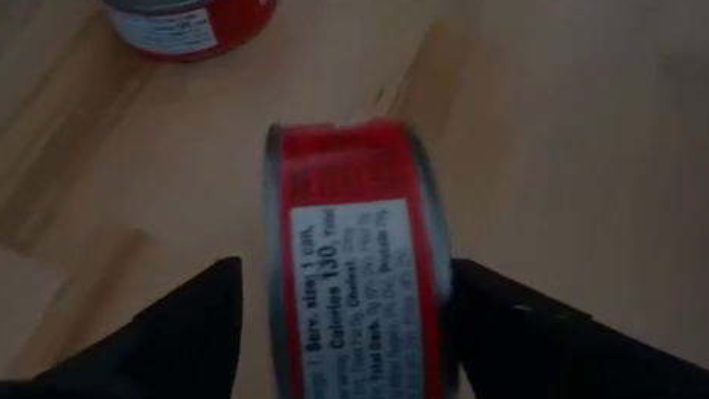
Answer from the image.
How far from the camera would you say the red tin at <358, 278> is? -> Roughly 3.5 inches from the viewpoint.
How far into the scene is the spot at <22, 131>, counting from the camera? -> I'd say 8.1 inches.
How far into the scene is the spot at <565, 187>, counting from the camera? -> It's roughly 7.4 inches from the lens.
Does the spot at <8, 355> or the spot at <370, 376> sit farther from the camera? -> It's the spot at <8, 355>.
